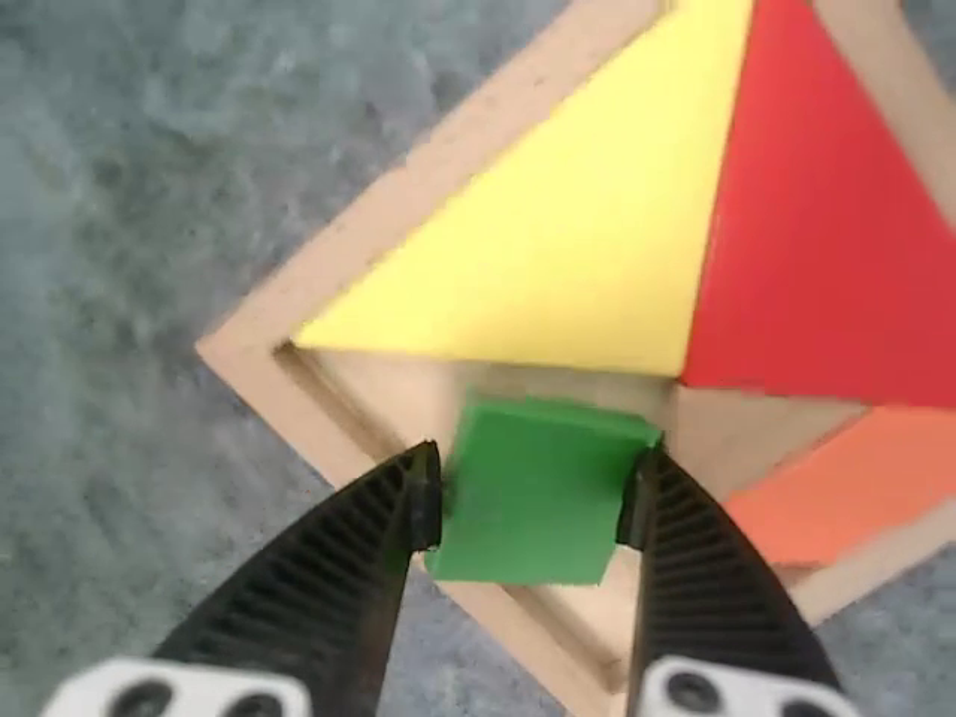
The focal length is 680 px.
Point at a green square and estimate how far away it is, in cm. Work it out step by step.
Location: (531, 501)
Opposite edges: (523, 585), (563, 401)
Apparent size = √((563 - 523)² + (585 - 401)²) = 188 px
Actual size ≈ 3.9 cm
Depth = focal length × actual size / apparent size = 680 × 3.9 / 188 = 14.1 cm
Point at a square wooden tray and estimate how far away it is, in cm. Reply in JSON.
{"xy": [432, 179], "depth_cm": 11.6}
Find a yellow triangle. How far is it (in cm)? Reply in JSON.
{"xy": [584, 253], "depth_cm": 11.8}
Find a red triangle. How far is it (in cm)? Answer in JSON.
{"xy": [807, 253], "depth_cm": 11.5}
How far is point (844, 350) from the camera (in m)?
0.120
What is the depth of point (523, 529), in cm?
13.1
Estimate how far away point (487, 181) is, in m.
0.116
